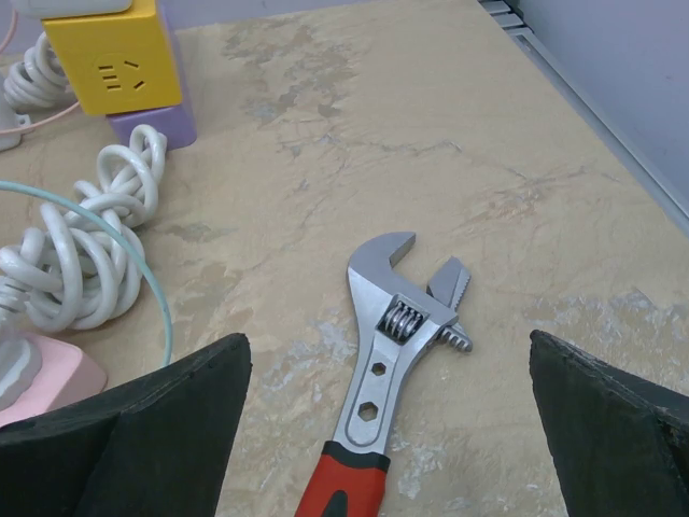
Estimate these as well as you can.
[request] Which lies at the greater depth: pixel (185, 277) or pixel (432, 70)?
[reply] pixel (432, 70)
[request] Who's closer to the camera, pixel (650, 365) or pixel (220, 106)?
[reply] pixel (650, 365)
[request] When you look at this picture and think about how far things are from the camera, which would you say is nearer, pixel (571, 355) or pixel (5, 310)?
[reply] pixel (571, 355)
[request] What's the camera's distance to pixel (37, 331) (meters)?
[reply] around 0.258 m
